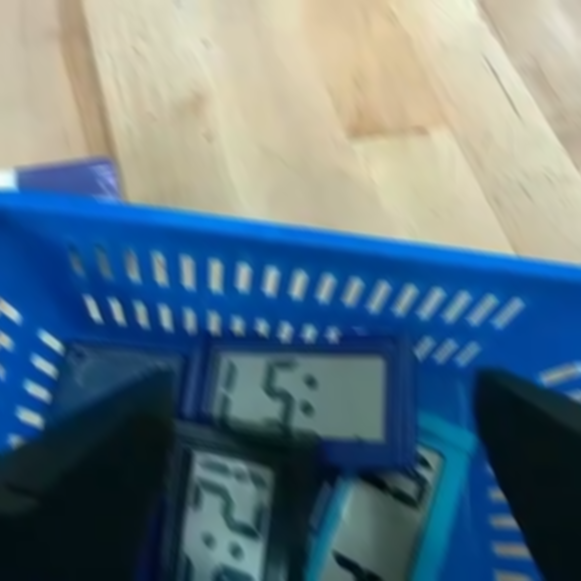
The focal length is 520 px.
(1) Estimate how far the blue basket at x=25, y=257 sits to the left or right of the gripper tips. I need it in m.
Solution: left: 0.071
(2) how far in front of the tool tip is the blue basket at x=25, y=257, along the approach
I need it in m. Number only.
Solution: 0.023
